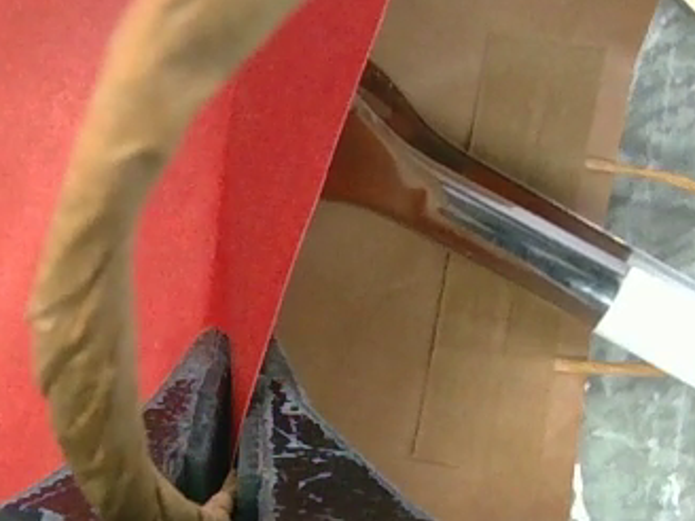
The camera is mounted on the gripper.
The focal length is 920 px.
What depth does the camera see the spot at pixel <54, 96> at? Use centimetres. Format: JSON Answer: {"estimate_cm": 26.1}
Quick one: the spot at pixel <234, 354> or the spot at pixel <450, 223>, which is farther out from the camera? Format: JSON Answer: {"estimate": "spot at pixel <450, 223>"}
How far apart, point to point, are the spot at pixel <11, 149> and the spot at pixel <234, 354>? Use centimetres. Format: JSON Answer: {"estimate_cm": 16.3}
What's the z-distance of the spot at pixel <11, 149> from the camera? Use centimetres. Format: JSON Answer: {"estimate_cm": 26.3}
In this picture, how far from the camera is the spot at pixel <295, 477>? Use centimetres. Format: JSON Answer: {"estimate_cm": 8.7}
